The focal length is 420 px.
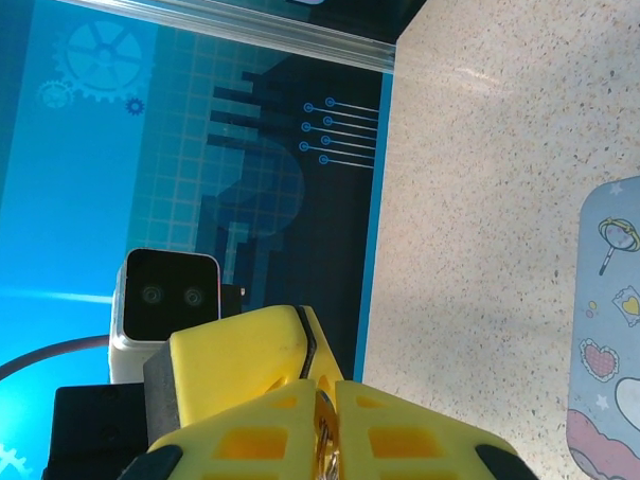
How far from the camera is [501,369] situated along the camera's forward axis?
0.347 meters

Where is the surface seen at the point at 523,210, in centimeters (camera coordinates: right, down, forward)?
(17.2, -2.5, 34.8)

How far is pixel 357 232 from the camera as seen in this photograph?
773 mm

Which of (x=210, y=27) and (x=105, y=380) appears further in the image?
(x=210, y=27)

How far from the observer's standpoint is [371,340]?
0.653m

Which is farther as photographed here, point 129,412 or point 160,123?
point 160,123

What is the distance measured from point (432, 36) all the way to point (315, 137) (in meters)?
0.268

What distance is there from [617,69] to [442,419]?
12.10 inches

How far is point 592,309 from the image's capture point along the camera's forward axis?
18.3 centimetres

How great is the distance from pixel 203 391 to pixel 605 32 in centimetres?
34.9

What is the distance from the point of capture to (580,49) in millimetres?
311

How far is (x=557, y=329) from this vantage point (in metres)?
0.295

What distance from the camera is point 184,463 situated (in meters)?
0.060

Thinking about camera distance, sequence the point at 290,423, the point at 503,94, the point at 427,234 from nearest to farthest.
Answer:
the point at 290,423 < the point at 503,94 < the point at 427,234

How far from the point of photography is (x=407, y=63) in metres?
0.660

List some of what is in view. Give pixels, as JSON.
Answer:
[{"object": "ring", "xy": [323, 439]}]

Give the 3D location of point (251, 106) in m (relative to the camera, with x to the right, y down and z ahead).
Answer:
(-0.122, -0.238, 0.743)

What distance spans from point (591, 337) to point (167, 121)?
696 millimetres
